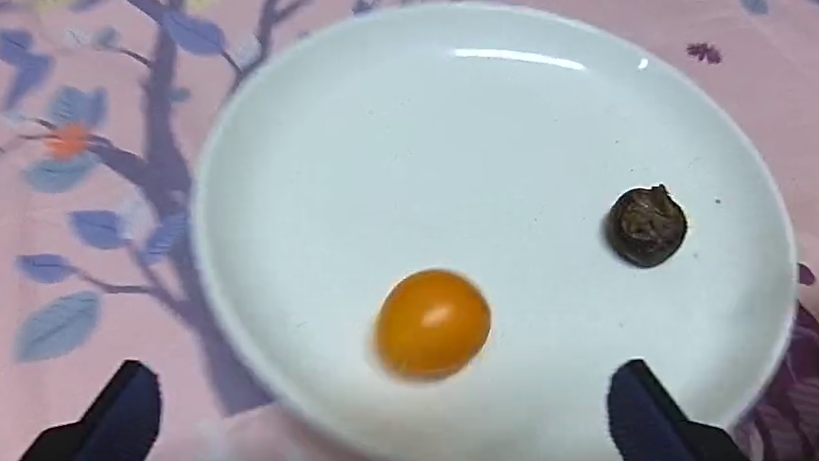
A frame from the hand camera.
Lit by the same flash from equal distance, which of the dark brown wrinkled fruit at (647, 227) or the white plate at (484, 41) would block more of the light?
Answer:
the white plate
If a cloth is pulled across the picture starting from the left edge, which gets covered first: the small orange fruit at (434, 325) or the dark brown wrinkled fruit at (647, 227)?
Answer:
the small orange fruit
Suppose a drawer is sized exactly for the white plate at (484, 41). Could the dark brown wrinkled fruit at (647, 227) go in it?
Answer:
yes
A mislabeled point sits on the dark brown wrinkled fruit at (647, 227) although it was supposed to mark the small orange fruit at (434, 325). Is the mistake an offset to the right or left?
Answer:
right
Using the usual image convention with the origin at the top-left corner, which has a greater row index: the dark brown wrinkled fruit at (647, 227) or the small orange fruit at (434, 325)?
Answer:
the small orange fruit
